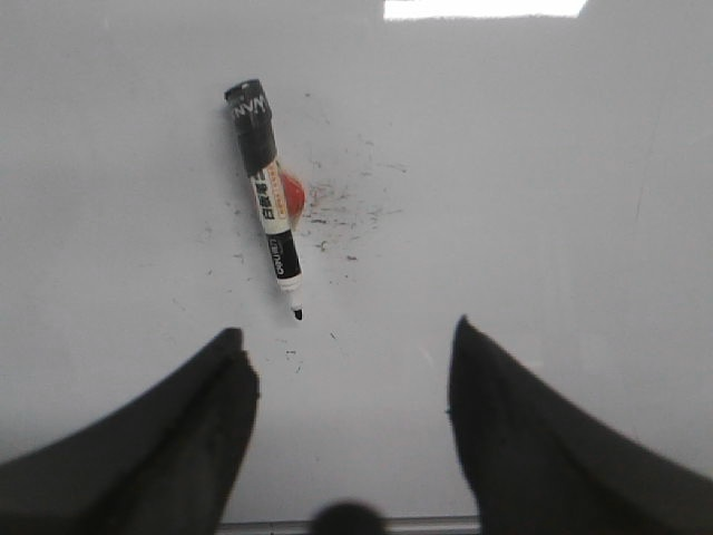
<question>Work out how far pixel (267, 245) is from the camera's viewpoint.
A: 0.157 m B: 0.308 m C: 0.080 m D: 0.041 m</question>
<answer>B</answer>
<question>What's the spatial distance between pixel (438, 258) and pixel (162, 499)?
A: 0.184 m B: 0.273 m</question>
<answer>B</answer>
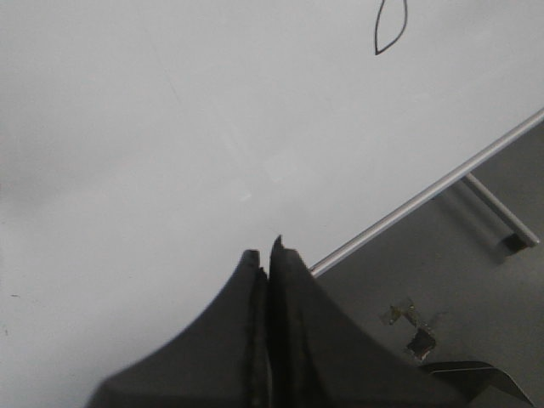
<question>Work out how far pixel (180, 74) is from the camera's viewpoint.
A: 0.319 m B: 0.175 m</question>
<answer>A</answer>
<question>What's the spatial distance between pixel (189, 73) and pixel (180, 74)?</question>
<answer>0.007 m</answer>
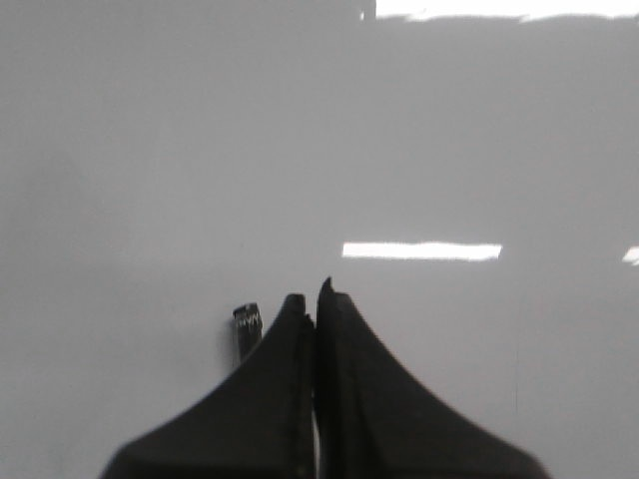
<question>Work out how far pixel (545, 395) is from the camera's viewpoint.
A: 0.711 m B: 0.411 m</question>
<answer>B</answer>
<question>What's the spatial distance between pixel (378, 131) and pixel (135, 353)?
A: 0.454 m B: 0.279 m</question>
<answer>B</answer>
